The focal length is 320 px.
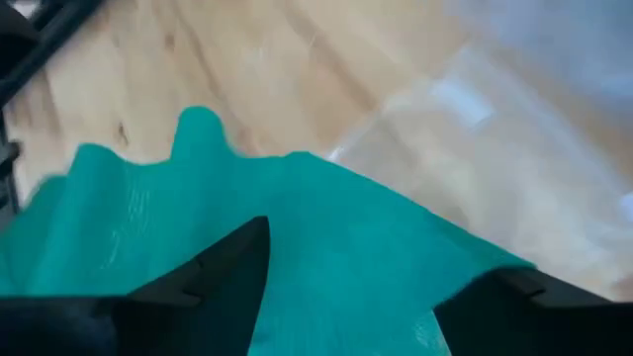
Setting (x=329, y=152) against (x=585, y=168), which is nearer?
(x=585, y=168)

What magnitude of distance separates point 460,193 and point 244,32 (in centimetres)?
25.9

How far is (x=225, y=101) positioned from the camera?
1.040 ft

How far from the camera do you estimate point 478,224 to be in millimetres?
210

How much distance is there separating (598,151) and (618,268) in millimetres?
69

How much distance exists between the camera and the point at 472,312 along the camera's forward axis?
0.075 m

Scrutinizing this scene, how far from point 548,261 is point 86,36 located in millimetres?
571

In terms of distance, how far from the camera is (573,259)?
187 millimetres

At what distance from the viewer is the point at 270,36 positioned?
0.313 meters

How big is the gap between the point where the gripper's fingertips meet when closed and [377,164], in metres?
0.143

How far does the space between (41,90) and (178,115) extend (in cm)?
27.3

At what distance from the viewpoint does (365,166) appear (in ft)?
0.812

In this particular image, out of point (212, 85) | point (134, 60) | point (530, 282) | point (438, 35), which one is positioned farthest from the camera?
point (134, 60)

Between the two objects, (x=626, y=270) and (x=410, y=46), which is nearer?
(x=626, y=270)

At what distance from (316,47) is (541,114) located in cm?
18.6

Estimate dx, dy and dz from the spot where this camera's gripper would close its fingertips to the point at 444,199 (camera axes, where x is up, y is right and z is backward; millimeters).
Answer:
(2, 79, -112)

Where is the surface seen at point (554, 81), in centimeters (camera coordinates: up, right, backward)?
(6.3, 16.0, -21.2)

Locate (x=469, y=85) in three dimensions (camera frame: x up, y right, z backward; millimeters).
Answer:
(66, 112, -232)

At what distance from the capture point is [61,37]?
442mm

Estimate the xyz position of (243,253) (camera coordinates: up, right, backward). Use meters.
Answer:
(-0.018, -0.017, -0.074)

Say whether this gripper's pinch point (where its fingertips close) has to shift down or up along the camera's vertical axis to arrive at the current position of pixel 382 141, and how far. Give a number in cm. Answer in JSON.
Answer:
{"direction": "up", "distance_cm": 4.4}

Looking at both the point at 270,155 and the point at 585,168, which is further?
the point at 270,155

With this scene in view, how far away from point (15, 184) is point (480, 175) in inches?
21.64

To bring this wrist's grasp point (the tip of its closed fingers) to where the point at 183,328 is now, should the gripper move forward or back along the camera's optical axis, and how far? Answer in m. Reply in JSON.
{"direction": "back", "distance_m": 0.061}

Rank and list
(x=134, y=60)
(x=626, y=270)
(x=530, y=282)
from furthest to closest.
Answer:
(x=134, y=60) > (x=626, y=270) > (x=530, y=282)

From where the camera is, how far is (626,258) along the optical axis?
0.179 m

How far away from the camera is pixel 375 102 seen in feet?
0.843
